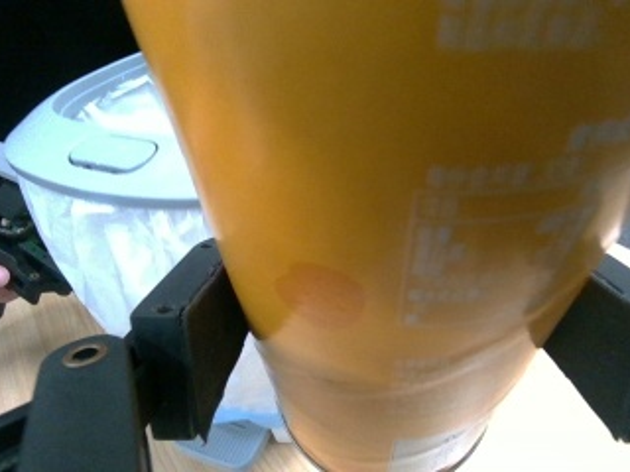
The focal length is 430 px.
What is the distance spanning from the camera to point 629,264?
1.418 feet

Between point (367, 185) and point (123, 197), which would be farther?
point (123, 197)

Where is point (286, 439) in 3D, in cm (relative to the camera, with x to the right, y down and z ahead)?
(-2.1, 15.2, 32.2)

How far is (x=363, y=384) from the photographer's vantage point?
0.072 m

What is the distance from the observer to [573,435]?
0.307m

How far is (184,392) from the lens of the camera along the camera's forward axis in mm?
74

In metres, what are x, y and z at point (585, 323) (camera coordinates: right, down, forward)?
(0.052, 0.017, 0.078)

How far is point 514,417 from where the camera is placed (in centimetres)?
32.3

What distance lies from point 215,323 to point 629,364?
7.3cm

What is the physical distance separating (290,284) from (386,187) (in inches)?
0.91

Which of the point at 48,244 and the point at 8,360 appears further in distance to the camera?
the point at 8,360

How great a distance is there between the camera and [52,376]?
0.063 meters

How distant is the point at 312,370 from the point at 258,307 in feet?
0.048

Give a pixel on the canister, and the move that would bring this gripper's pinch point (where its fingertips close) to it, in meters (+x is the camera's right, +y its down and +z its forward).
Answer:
[410,197], offset (-0.009, -0.010, -0.066)

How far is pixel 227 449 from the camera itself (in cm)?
30.8

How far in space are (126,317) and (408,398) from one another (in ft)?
0.518

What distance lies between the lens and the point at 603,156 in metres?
0.042
